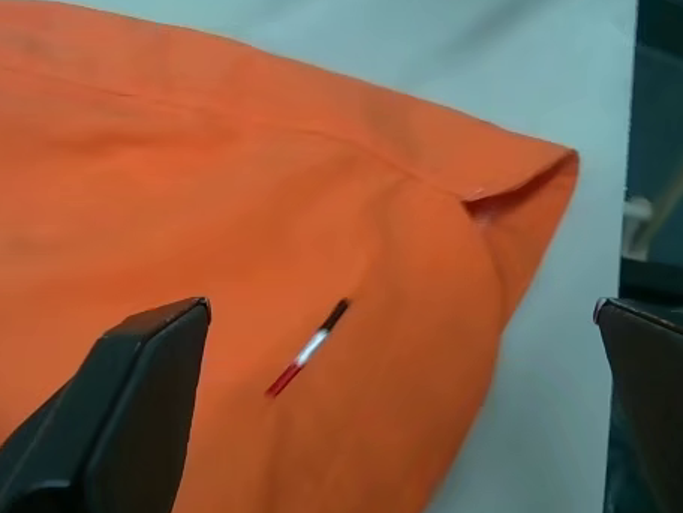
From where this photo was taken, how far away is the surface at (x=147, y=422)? 2.9 inches
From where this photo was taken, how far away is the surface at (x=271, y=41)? 10.5 inches
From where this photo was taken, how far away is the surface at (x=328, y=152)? 8.1 inches
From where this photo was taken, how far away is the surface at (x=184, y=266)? 7.6 inches
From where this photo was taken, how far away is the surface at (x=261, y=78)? 8.9 inches
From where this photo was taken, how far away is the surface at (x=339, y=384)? 6.7 inches
